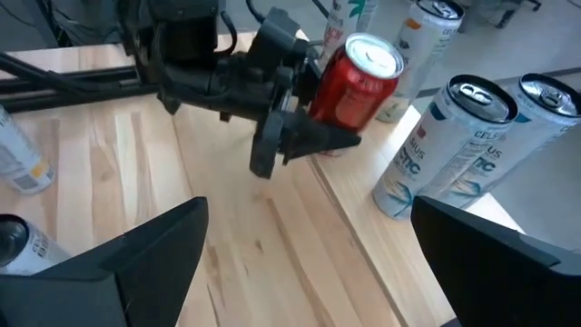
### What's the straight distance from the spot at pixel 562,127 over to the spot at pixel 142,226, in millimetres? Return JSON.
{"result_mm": 299}

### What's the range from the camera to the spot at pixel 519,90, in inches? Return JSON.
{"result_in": 9.5}

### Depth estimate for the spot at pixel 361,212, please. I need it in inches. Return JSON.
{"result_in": 12.9}

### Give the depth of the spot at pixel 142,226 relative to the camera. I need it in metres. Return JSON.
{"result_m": 0.079}

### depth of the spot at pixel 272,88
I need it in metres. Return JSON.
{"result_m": 0.287}

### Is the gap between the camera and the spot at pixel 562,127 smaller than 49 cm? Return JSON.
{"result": true}

